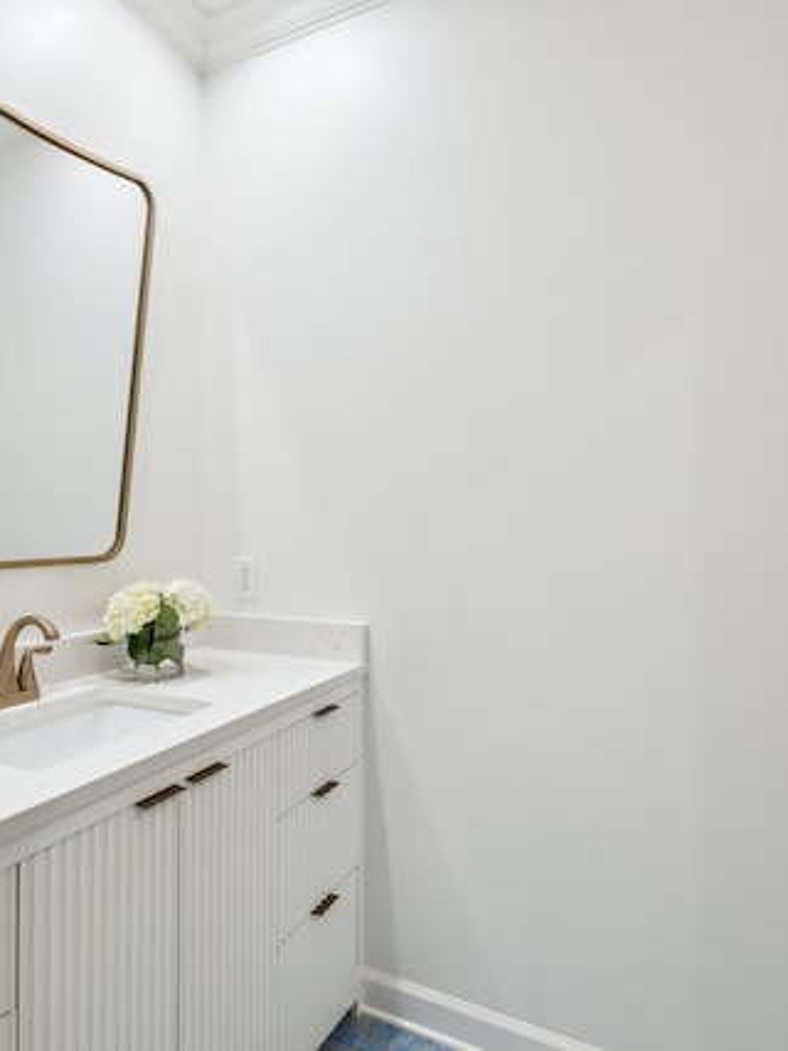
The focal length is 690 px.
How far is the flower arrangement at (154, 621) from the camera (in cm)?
167.1
